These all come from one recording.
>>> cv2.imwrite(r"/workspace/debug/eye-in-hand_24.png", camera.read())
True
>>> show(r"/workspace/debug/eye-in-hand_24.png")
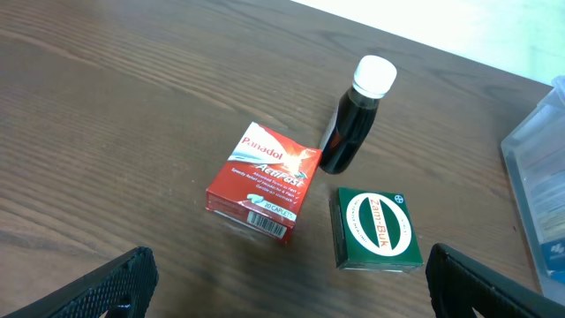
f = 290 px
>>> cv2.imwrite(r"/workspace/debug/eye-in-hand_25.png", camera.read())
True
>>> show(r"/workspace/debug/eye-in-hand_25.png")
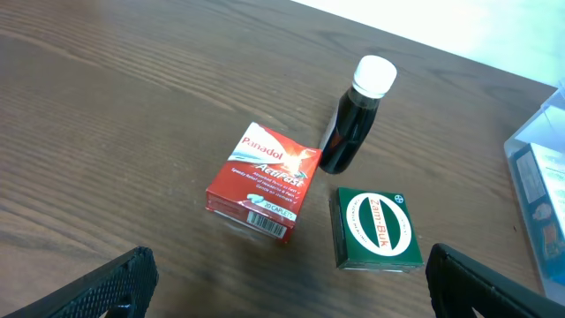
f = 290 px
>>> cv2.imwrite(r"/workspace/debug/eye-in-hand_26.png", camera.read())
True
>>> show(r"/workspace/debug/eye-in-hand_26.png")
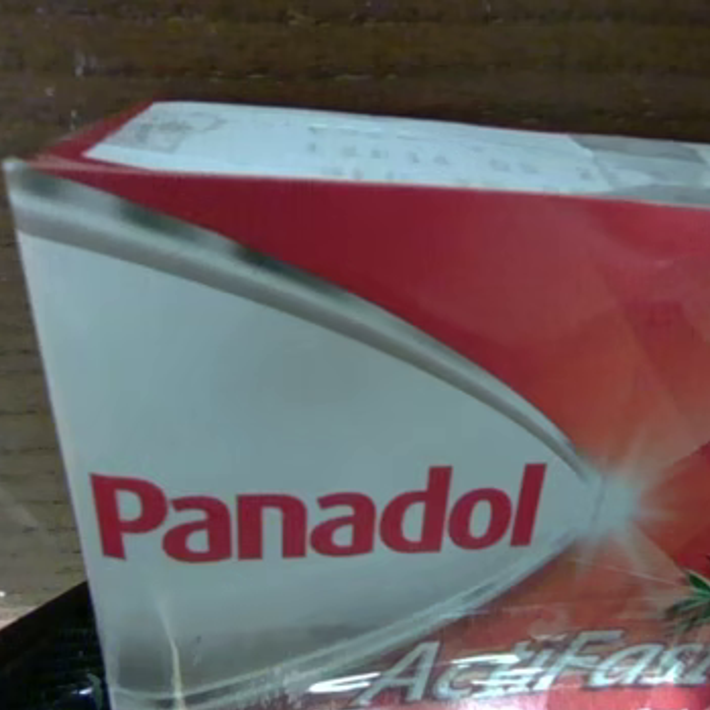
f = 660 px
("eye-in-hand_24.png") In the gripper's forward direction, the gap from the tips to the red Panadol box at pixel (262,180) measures 12.8 centimetres.
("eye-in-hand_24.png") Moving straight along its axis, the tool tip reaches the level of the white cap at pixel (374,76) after 15.4 centimetres.
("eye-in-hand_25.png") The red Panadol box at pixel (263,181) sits 13.5 centimetres from the gripper's fingertips.
